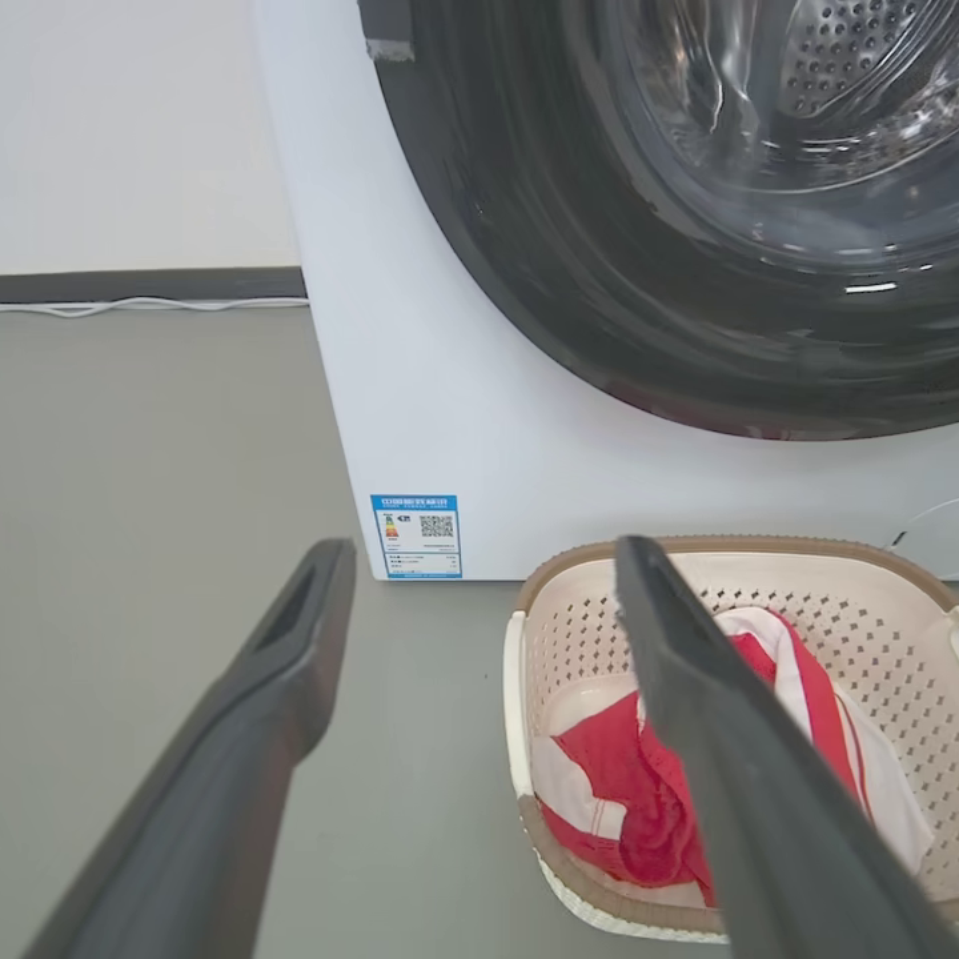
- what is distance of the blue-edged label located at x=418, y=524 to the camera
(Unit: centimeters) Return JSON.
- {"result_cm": 49.9}
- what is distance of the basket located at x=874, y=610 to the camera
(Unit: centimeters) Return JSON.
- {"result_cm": 44.3}
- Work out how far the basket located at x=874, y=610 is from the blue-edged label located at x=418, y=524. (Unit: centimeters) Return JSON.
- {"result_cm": 33.1}
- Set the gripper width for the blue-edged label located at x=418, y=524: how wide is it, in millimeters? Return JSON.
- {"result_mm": 63}
